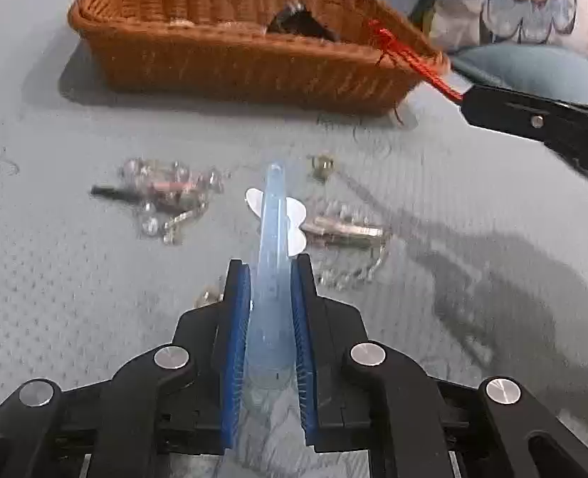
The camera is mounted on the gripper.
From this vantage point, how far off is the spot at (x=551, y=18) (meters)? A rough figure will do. around 0.52 meters
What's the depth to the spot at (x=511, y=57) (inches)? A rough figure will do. around 20 inches
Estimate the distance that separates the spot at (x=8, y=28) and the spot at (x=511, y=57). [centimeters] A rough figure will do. around 62 centimeters
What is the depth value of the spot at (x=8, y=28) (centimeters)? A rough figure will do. around 34 centimeters
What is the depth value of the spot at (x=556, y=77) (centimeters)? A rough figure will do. around 47 centimeters
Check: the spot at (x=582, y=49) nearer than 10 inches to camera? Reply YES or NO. NO
